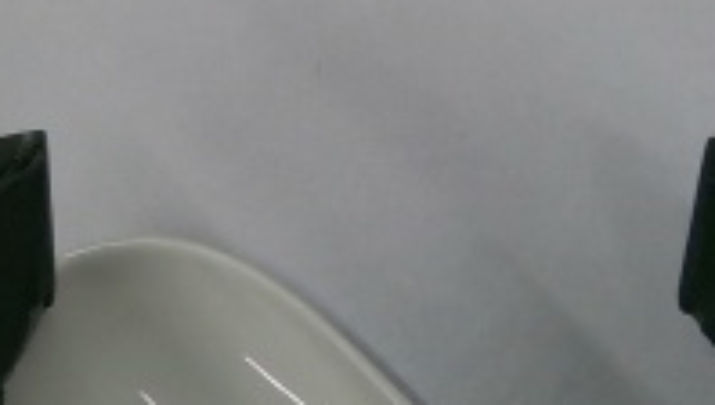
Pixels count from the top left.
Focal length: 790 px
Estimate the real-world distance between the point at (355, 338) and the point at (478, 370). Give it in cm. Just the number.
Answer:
1.8
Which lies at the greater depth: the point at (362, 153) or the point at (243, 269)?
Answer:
point at (362, 153)
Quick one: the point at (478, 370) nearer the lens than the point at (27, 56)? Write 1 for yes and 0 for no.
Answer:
1
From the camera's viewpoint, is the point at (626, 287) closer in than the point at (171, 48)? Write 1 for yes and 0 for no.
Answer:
1
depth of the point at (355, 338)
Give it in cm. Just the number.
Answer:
12.1
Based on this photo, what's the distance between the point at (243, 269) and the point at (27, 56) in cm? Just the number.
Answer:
7.0
